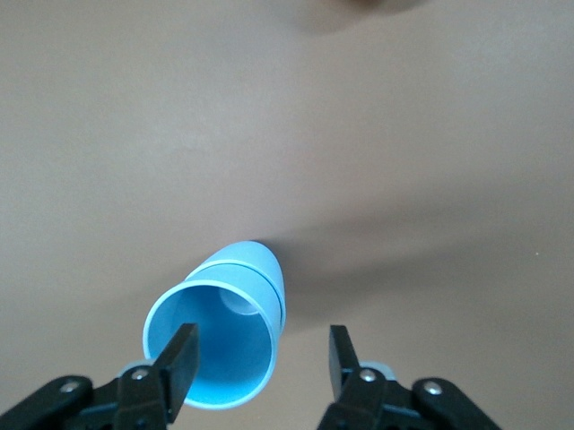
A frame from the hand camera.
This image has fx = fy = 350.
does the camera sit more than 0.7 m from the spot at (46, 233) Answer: No.
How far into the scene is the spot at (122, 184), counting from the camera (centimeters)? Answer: 34.1 cm.
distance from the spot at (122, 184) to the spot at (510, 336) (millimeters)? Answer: 423 mm.
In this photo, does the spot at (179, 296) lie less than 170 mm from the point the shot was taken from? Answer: No.
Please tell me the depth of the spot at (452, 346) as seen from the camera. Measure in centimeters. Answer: 35.8 cm.
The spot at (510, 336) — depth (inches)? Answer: 14.0 in.
